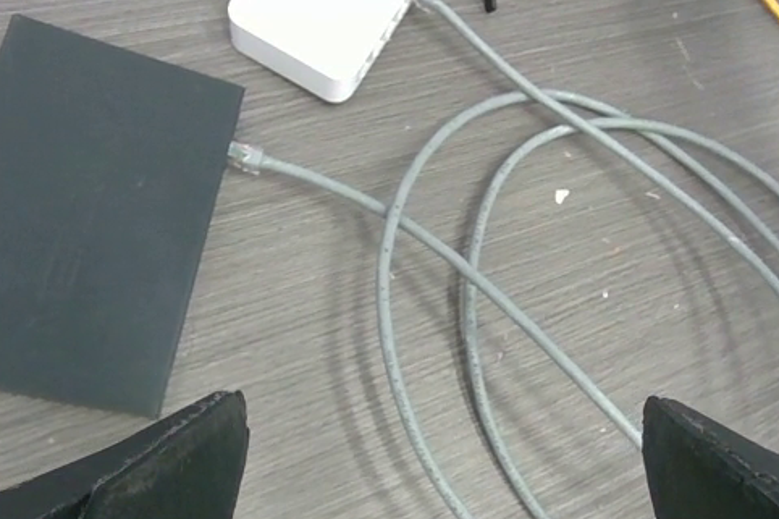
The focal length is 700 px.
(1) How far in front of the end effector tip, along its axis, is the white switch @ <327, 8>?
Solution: 10.3 in
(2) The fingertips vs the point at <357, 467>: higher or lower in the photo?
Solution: Higher
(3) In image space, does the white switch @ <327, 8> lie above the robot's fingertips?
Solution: Yes
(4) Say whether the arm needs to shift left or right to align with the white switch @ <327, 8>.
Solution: Left
